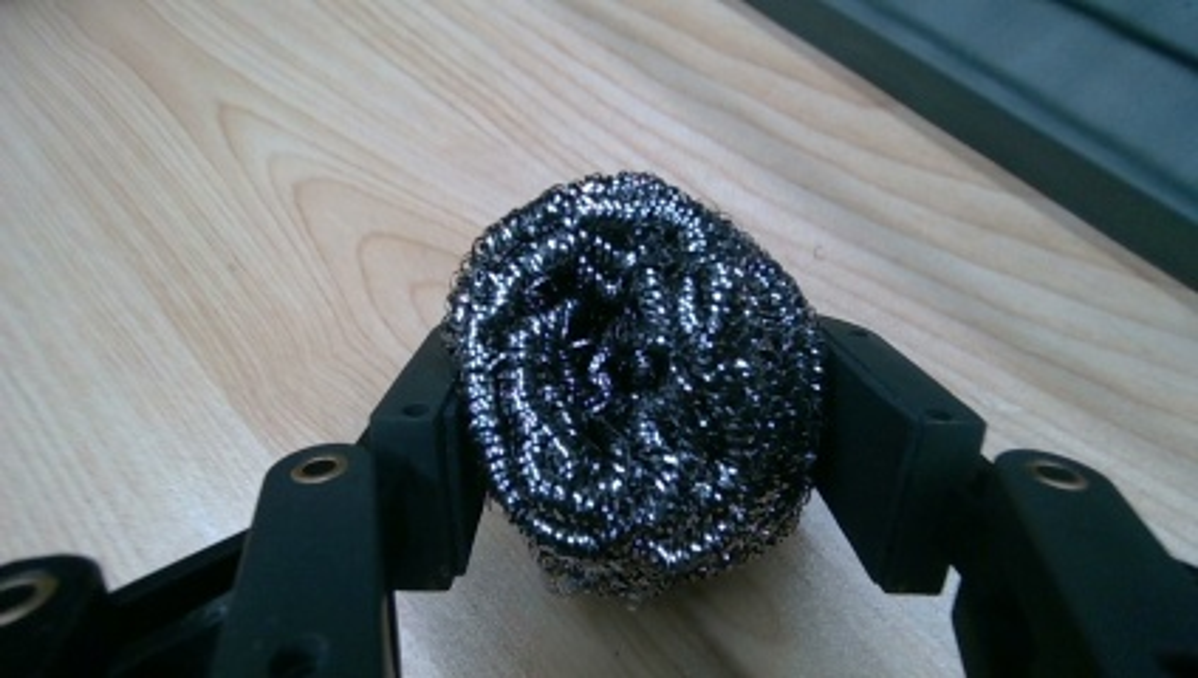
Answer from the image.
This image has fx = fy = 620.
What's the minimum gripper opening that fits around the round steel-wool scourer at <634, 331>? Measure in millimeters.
48mm
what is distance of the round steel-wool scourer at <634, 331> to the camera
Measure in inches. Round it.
3in
